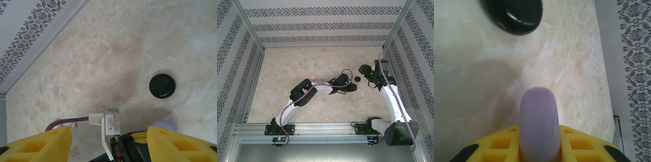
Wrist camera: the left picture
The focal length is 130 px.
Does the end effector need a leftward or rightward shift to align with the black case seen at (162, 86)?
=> Right.
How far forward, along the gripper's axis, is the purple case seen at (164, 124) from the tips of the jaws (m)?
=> 0.115 m.
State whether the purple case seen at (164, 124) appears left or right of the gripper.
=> Right.
